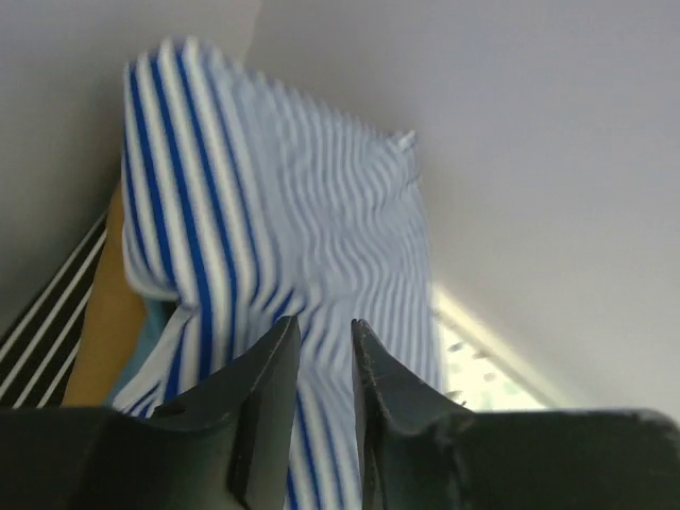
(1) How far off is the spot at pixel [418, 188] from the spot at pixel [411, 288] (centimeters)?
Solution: around 7.3 centimetres
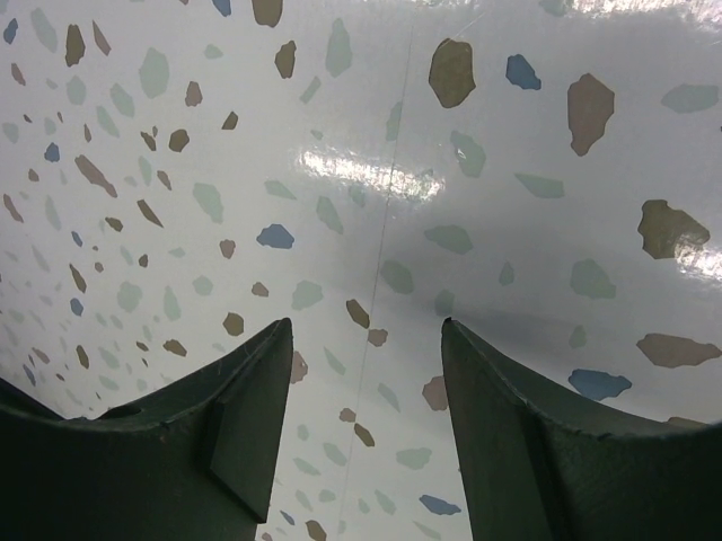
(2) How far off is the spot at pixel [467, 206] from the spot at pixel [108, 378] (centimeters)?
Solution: around 28.5 centimetres
